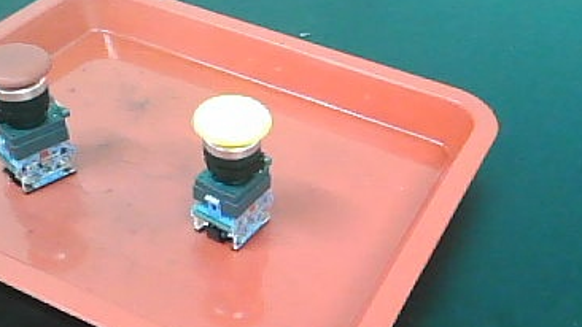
Can the hand, opened 70 millimetres, get around the yellow button? (yes/no)
=> yes
Say the depth of the yellow button. (Unit: mm) Number only.
=> 389
